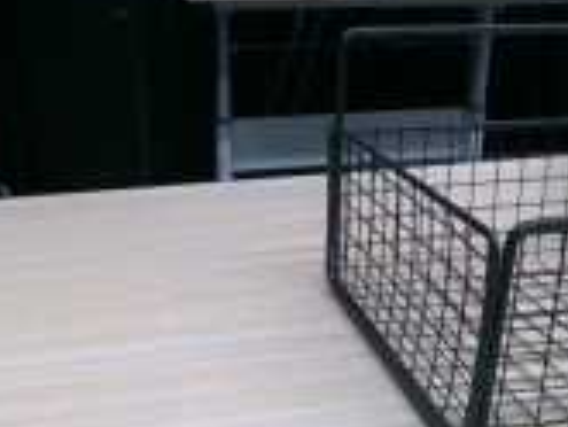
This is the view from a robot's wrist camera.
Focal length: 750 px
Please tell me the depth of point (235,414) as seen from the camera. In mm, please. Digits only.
262

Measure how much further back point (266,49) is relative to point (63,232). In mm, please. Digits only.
1540

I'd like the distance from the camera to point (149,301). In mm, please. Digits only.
355

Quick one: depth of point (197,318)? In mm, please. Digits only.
336

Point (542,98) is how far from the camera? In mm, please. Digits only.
2107

